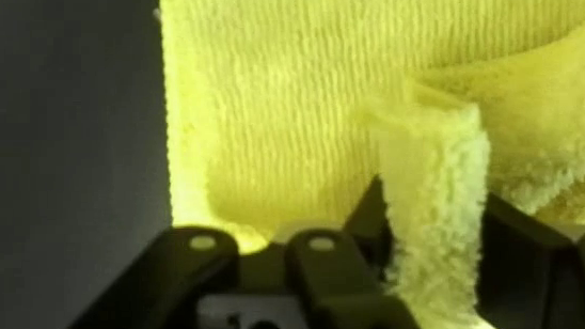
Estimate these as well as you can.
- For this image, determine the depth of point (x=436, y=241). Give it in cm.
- 14.2cm
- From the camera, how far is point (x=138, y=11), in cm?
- 17.7cm
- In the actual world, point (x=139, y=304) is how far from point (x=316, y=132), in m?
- 0.071m
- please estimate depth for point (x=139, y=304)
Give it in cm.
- 11.1cm
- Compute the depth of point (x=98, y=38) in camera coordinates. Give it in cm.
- 18.1cm
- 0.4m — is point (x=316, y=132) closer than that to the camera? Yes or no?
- yes
